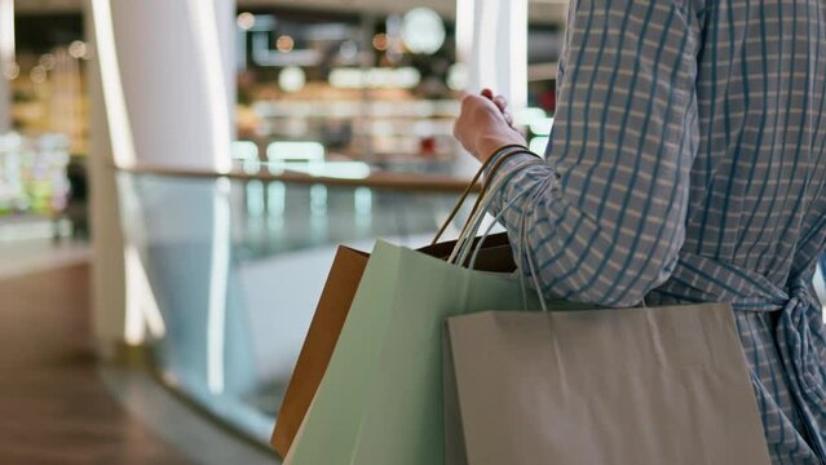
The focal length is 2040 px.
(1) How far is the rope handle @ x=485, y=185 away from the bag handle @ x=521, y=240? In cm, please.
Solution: 15 cm
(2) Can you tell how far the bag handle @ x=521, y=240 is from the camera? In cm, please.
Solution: 209 cm
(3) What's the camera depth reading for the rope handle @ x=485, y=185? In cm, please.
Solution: 222 cm
